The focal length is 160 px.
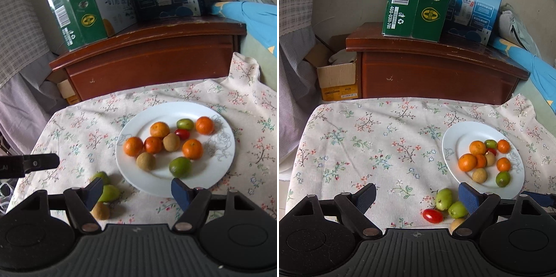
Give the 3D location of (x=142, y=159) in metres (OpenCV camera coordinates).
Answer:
(0.007, 0.032, 0.233)

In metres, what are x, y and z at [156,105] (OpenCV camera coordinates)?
(0.039, -0.070, 0.331)

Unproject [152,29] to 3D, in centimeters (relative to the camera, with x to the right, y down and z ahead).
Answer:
(3.0, -22.5, 27.0)

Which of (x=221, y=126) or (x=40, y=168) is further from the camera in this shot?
(x=221, y=126)

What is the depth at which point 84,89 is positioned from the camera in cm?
41.0

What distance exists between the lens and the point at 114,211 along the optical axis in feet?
0.70

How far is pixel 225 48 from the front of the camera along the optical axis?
0.29m

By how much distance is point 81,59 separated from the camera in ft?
1.09

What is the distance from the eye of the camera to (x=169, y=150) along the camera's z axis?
0.813 feet

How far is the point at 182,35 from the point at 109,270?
14.28 inches

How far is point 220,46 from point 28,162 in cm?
41.4

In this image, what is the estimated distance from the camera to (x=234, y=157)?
0.21 metres

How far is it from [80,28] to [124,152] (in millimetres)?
290

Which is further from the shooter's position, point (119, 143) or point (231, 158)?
point (119, 143)

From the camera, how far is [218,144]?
0.768 ft

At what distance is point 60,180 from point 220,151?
29.6 cm

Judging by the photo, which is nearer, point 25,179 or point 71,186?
point 71,186

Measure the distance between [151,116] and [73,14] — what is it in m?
0.29

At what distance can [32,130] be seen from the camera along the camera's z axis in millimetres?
574

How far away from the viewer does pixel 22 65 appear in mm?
429

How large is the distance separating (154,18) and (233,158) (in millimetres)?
523

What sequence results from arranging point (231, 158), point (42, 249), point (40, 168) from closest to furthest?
point (42, 249), point (40, 168), point (231, 158)

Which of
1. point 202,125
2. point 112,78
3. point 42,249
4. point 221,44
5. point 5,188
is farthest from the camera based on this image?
point 5,188
